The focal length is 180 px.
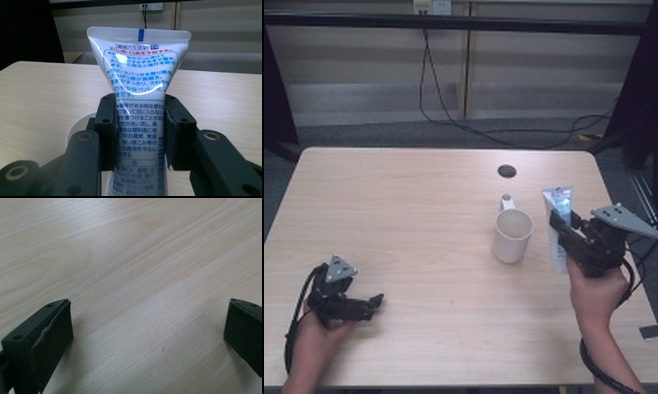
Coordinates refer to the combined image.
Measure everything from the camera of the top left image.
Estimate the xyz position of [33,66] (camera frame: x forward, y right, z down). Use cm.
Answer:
(59.7, -33.9, -10.9)

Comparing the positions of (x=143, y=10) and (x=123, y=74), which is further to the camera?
(x=143, y=10)

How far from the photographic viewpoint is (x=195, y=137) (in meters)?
0.075

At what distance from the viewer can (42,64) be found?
60.6cm

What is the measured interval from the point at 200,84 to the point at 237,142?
0.169 m

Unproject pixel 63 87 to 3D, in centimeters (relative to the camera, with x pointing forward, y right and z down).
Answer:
(47.1, -18.2, -2.8)

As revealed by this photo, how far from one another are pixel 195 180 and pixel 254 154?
0.259 m

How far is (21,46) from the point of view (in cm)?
110.2

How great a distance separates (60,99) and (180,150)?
15.65 inches

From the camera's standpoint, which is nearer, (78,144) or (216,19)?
(78,144)

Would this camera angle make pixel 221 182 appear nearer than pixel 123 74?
Yes

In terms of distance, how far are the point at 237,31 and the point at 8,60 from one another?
1.575 m

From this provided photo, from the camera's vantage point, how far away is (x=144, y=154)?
0.281 ft

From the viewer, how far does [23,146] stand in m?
0.317

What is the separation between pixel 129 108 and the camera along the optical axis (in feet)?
0.289

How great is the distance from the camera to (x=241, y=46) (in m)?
1.390

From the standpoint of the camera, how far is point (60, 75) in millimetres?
525

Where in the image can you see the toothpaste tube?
[138, 98]
